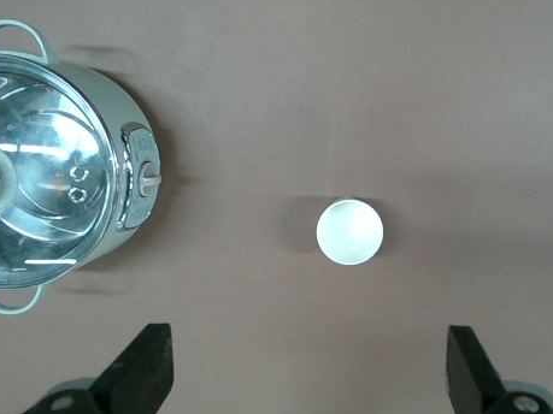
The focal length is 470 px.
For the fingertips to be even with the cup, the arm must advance 38.4 centimeters.
